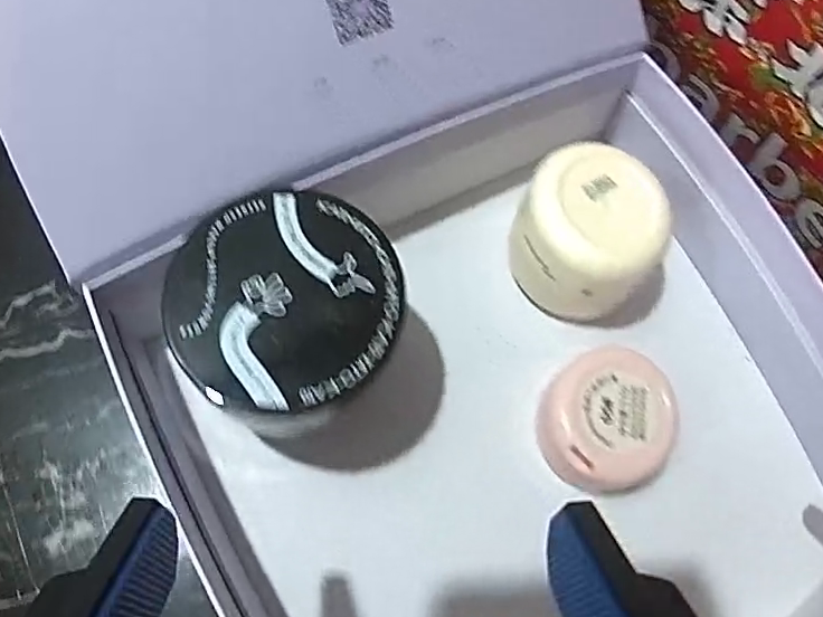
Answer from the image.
Disregarding distance from the camera, which is smaller: the round pale-pink compact or the black-lidded jar?
Options: the round pale-pink compact | the black-lidded jar
the round pale-pink compact
Hey, how would you shift the round pale-pink compact located at <606, 427> so it ends up where the black-lidded jar located at <283, 296> is? Use the camera's left/right, up/down and forward/back.
Options: right 102mm; down 42mm; back 34mm | left 102mm; up 42mm; back 34mm | right 102mm; up 42mm; back 34mm | left 102mm; down 42mm; back 34mm
left 102mm; up 42mm; back 34mm
